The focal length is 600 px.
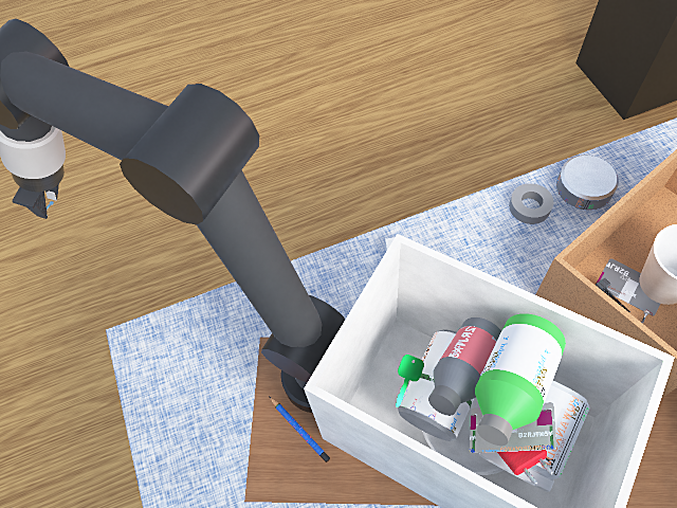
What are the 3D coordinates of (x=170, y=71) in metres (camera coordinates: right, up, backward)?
(-0.577, 0.628, -2.078)

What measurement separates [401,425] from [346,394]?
9.0 centimetres

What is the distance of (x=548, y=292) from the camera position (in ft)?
2.679

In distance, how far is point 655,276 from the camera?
2.621 feet

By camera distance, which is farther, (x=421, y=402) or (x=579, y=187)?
(x=579, y=187)

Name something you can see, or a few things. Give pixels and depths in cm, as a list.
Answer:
- bottle (517,376): 57.0 cm
- pen (300,430): 78.2 cm
- card (627,286): 85.7 cm

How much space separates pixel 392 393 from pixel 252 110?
1379mm

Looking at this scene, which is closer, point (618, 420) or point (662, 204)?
point (618, 420)

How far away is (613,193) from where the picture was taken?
902 mm

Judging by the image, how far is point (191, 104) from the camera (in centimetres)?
42.1

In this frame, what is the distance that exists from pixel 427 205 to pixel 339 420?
3.890 ft

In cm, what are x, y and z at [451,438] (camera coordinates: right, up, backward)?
(12.7, -20.7, -67.9)

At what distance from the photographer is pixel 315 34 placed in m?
2.123

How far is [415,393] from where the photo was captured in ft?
2.247

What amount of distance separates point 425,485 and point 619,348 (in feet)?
0.832

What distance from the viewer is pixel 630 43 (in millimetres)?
1702

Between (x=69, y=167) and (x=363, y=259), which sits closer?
(x=363, y=259)

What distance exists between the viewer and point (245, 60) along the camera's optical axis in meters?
2.080
